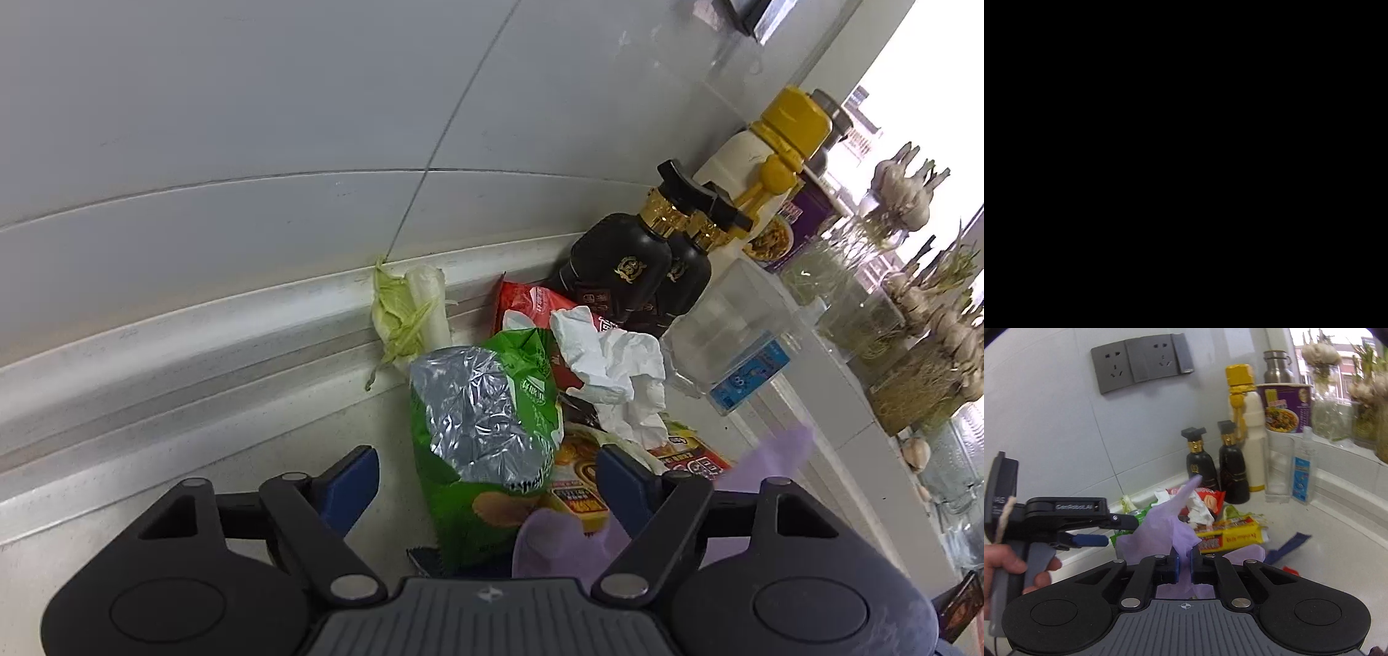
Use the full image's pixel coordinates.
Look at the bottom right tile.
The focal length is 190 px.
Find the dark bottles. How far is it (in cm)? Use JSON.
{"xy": [1202, 465], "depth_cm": 31.0}
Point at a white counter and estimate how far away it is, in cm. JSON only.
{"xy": [1337, 555], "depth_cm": 19.8}
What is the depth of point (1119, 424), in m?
0.28
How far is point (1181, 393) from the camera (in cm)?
30.2
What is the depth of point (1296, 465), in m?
0.29
